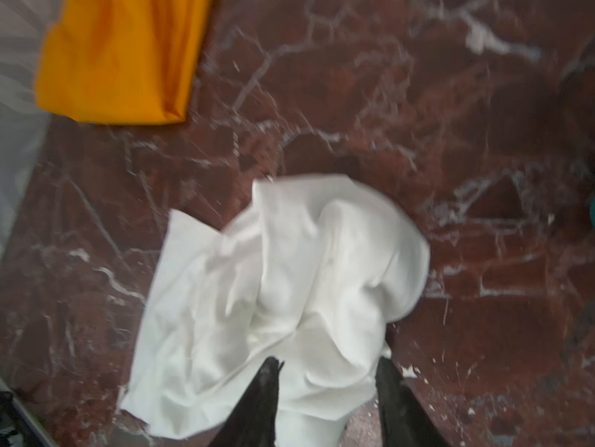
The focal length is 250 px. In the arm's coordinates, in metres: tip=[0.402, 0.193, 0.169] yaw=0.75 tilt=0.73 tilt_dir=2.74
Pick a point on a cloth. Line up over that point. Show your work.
Cloth: pixel (292, 286)
Spot straight below the gripper: (366, 323)
Gap right in the image ≈ -0.058 m
Gap up in the image ≈ 0.024 m
Image right, in the arm's axes = (cos(yaw), sin(yaw)) = (cos(0.75), sin(0.75)) = (0.732, 0.682)
Image up, in the arm's axes = (-sin(yaw), cos(yaw)) = (-0.682, 0.732)
Move = gap right · image right + gap up · image up = -0.058 · (0.732, 0.682) + 0.024 · (-0.682, 0.732) = (-0.059, -0.022) m
Target = tip + move = (0.402, 0.193) + (-0.059, -0.022) = (0.343, 0.171) m
Distance to move = √((-0.059)² + (-0.022)²) = 0.063 m
Lined up before the move (within 0.02 m)? 0.063 ≥ 0.02, so no
